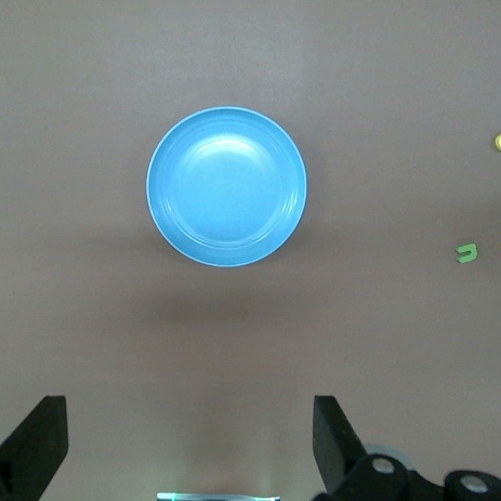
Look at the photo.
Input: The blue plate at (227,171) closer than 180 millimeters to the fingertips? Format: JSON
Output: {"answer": false}
